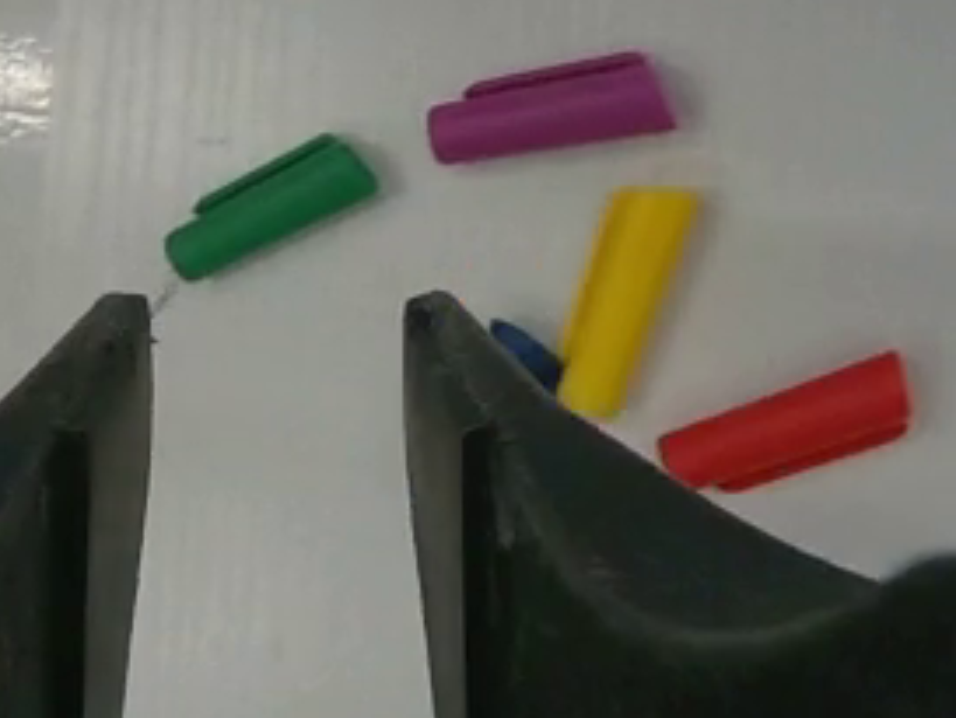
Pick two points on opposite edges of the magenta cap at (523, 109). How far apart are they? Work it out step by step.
Real span: about 4.0 cm
Endpoints: (430, 124), (662, 89)
Span in pixels = sqrt((662 - 430)^2 + (124 - 89)^2) = 235 px
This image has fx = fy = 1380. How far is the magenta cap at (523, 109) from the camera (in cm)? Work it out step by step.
Distance = focal length * real span / span in pixels = 1380 * 4.0 / 235 = 23.5 cm
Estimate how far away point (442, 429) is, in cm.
12.6
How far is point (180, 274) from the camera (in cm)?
26.1
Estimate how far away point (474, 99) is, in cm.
24.2
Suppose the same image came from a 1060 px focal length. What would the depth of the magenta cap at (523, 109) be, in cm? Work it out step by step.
Distance = focal length * real span / span in pixels = 1060 * 4.0 / 235 = 18.0 cm
